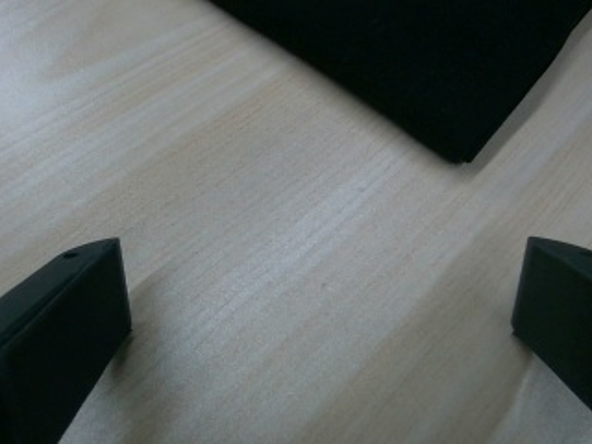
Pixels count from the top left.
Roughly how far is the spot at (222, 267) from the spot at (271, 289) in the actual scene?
14 mm

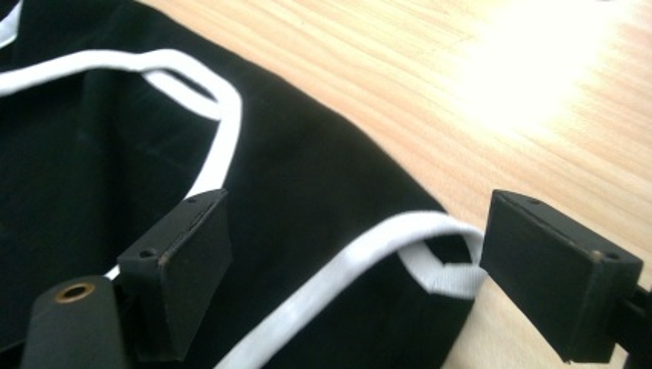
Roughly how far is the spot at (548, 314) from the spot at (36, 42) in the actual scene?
286 mm

